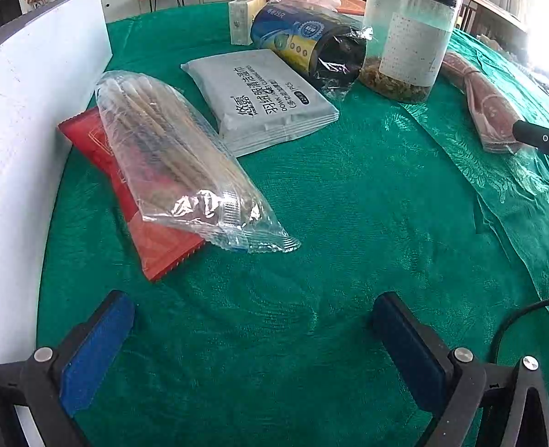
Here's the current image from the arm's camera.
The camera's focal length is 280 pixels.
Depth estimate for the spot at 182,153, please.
approx. 4.6 inches
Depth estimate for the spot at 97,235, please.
approx. 4.9 inches
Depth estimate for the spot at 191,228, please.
approx. 4.1 inches
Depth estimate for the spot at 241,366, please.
approx. 3.9 inches
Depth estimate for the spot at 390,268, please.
approx. 5.0 inches
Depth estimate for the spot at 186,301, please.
approx. 4.4 inches
